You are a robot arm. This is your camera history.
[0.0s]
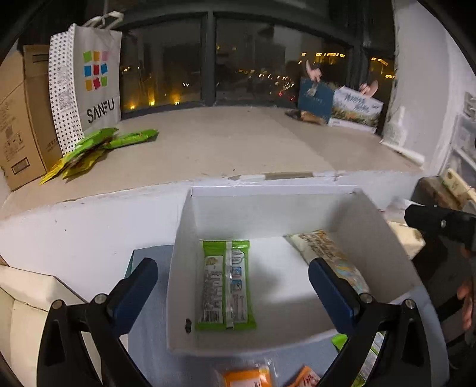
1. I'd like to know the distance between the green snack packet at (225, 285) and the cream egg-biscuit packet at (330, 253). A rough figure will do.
16 centimeters
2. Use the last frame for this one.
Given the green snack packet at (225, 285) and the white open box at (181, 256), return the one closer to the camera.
the white open box
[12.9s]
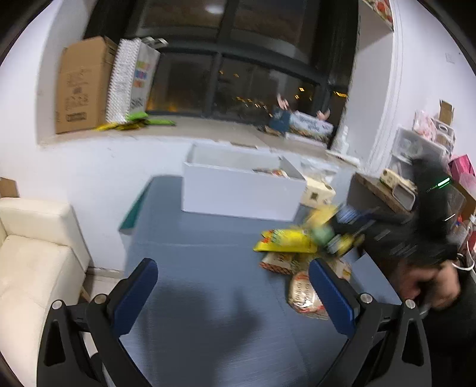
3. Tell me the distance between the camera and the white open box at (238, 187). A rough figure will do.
39 centimeters
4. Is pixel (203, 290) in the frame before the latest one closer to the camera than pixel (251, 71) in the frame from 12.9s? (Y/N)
Y
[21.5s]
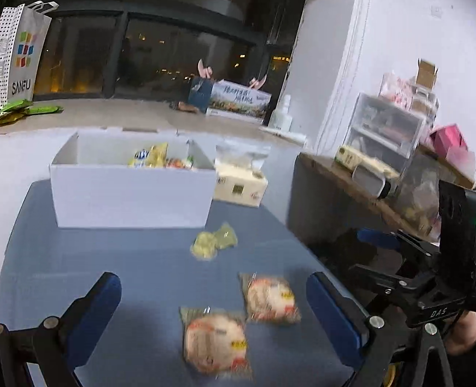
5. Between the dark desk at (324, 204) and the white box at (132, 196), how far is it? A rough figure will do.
98 centimeters
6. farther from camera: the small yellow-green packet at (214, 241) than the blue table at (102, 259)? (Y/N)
Y
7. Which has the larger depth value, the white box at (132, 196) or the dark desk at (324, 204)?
the dark desk
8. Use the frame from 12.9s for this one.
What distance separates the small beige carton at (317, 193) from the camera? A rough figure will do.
52 centimeters
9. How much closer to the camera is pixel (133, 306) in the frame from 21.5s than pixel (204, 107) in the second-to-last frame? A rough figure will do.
69 centimeters
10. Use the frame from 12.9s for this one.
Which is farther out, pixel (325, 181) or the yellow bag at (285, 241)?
pixel (325, 181)
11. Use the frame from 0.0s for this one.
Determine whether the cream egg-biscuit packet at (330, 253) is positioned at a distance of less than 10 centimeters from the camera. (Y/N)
N
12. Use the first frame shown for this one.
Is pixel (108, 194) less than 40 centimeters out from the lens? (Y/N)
Y
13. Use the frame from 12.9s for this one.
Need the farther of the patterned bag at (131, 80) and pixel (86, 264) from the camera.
pixel (86, 264)
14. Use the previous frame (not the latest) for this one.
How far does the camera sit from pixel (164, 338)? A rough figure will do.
18 centimeters
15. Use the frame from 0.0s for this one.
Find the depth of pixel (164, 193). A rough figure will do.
24 centimeters
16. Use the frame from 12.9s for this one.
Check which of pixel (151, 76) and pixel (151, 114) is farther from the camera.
pixel (151, 114)
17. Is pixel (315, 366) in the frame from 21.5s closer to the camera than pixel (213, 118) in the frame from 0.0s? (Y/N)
Y
